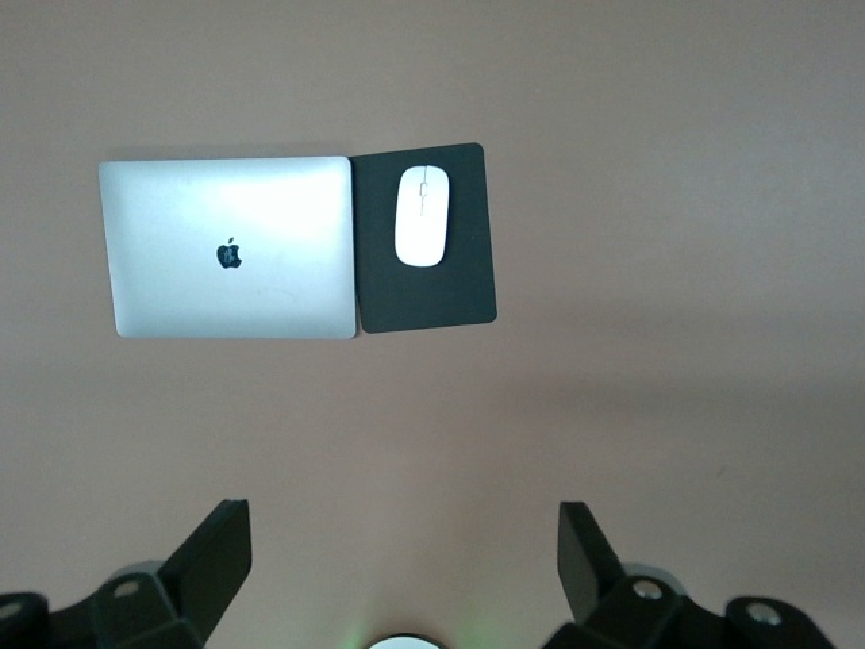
Prompt: What is the longest measurement of the mouse at (425, 185)?
Response: 11.4cm

Prompt: In the real world, how wide is the mouse at (425, 185)?
Response: 5.7cm

Prompt: Set the gripper width for the laptop: how wide is it?
Response: 20.9cm

Prompt: length the laptop please
Response: 30.2cm

